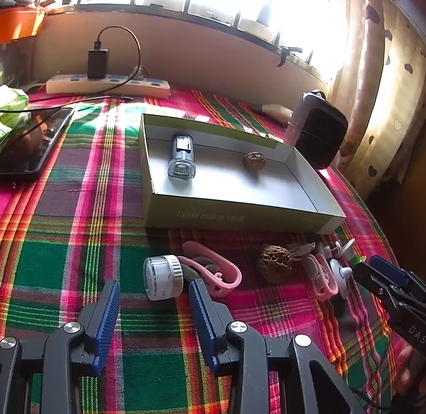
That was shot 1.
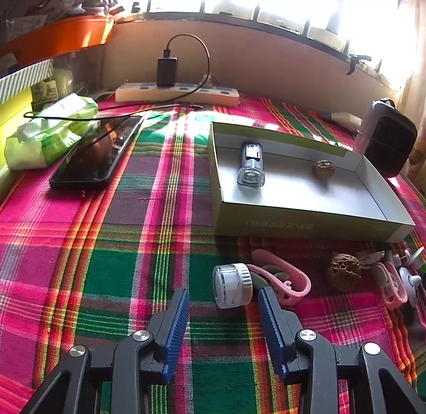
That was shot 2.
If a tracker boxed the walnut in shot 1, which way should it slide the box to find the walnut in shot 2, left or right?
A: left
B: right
B
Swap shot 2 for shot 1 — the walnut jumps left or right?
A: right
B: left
B
